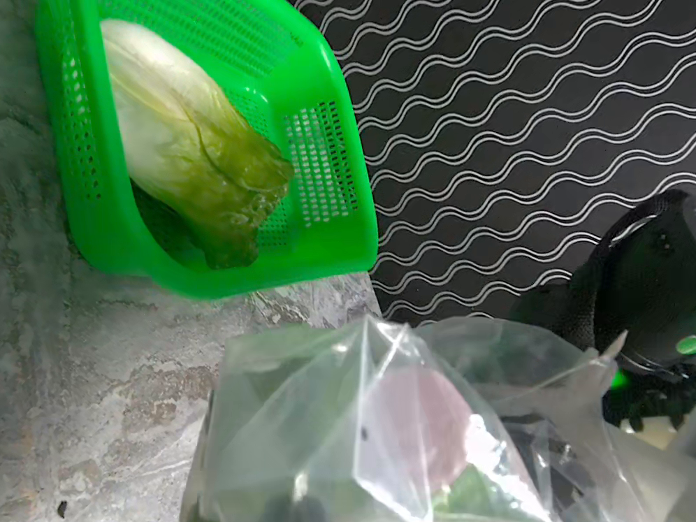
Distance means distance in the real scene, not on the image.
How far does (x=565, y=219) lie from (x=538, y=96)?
0.163 m

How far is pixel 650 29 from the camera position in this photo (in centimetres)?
61.0

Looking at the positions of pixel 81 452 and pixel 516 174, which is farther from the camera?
pixel 516 174

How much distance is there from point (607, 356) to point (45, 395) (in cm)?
31.0

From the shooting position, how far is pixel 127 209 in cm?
23.8

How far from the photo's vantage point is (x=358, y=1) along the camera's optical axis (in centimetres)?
72.4

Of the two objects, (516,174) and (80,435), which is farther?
(516,174)

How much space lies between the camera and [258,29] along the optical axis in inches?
18.68

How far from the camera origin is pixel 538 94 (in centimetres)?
66.7

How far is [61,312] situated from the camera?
0.285 metres

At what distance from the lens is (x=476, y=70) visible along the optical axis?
0.687 m

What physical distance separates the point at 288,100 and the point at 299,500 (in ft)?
1.755

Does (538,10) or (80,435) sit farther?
(538,10)

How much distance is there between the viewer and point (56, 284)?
28.7cm

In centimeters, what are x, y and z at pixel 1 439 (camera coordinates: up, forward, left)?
(-9.2, 23.8, 19.0)

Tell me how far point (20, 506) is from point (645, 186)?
2.380ft

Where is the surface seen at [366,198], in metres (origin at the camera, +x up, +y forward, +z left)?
(0.066, 0.534, -0.018)
